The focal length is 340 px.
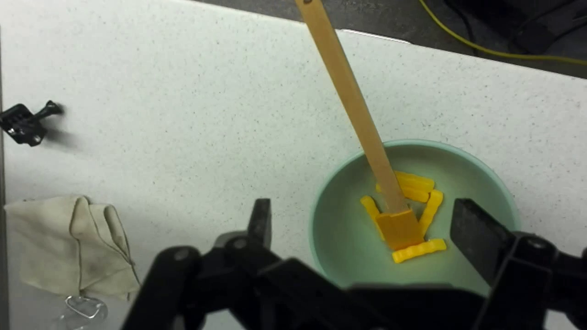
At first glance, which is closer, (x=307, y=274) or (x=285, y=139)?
(x=307, y=274)

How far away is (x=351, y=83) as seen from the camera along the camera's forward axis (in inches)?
8.11

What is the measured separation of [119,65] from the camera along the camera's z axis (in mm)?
392

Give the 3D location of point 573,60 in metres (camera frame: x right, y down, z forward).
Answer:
(0.723, -0.271, 0.873)

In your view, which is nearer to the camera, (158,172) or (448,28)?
(158,172)

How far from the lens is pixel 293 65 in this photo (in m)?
0.35

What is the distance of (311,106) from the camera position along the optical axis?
35.2cm

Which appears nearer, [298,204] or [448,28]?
[298,204]

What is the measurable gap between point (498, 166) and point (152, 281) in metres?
0.32

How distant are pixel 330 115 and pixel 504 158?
16.9cm

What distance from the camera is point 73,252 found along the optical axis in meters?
0.47

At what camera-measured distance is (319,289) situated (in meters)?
0.09

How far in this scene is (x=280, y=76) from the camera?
352 millimetres

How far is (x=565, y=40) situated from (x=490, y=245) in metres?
1.04

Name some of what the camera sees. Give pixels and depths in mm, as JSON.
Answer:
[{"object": "bowl", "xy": [336, 220], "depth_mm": 319}, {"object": "spatula", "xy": [361, 122], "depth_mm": 227}]

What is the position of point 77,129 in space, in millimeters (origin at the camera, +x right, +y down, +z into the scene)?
(-276, -46, 428)

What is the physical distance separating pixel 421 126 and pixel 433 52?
0.07 metres

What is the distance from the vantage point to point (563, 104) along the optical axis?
0.29 meters
